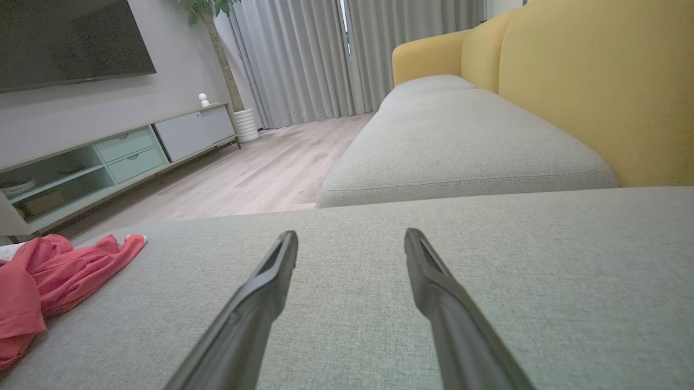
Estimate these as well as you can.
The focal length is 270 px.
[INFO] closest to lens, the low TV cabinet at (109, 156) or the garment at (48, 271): The garment
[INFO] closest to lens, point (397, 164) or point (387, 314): Point (387, 314)
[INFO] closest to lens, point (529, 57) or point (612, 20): Point (612, 20)
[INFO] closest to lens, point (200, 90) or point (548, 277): Point (548, 277)
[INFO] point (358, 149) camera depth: 70 centimetres
